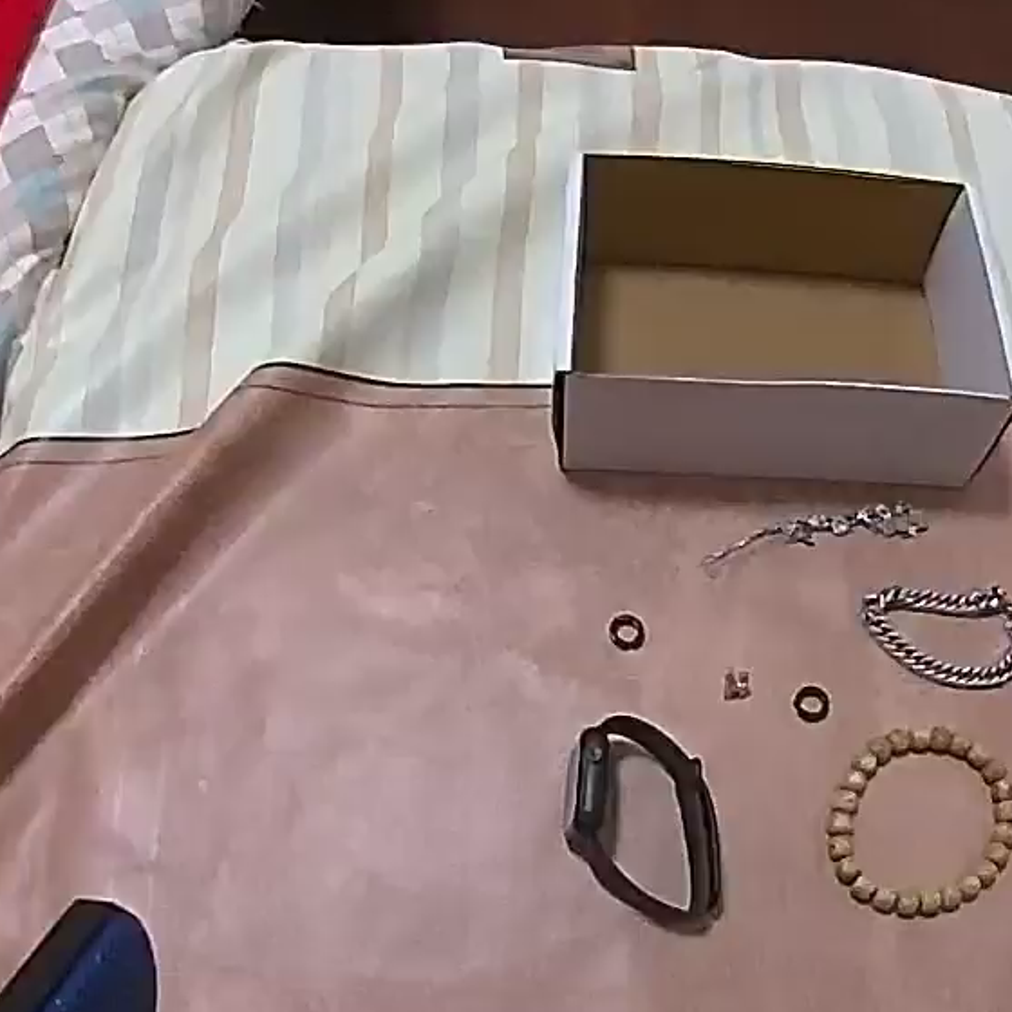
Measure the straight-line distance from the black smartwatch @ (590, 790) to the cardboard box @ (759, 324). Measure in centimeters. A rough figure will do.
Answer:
Approx. 23 centimeters.
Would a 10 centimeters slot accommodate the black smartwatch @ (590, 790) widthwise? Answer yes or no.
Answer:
Yes.
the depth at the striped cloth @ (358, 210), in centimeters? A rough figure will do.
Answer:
Approx. 51 centimeters.
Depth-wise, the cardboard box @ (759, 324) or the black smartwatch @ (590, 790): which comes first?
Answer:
The black smartwatch.
